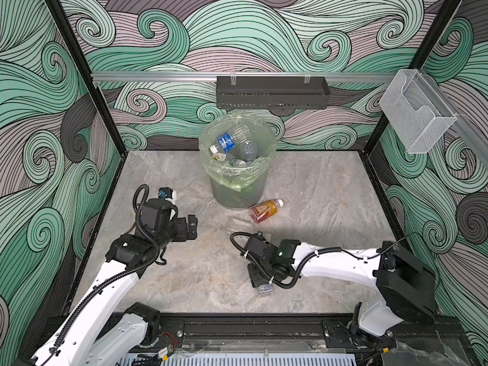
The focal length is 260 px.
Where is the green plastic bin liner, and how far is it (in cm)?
(263, 131), 94.4 cm
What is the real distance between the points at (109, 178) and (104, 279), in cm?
78.0
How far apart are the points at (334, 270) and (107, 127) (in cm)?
105.7
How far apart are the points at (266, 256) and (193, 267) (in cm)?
34.2
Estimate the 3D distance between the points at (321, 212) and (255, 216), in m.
0.278
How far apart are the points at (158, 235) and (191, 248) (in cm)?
35.8
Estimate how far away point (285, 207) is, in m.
1.035
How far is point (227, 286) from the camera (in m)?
0.841
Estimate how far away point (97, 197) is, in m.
1.065
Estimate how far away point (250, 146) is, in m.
0.946
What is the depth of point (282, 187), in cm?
110.3
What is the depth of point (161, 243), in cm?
59.5
